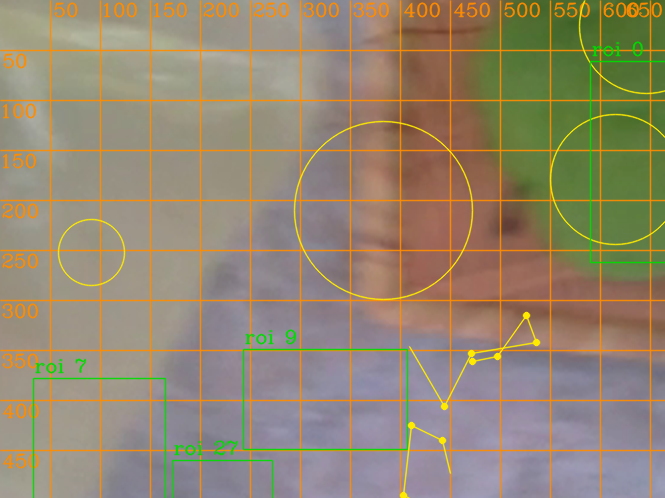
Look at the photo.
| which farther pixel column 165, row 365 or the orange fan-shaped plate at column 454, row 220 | Pixel column 165, row 365. |
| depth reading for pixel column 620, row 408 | 274mm. |
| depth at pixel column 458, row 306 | 239mm. |
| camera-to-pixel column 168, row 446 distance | 342mm. |
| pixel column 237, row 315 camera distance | 310mm. |
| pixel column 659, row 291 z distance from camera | 233mm. |
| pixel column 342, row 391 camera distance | 306mm. |
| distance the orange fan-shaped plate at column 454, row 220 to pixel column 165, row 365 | 135mm. |
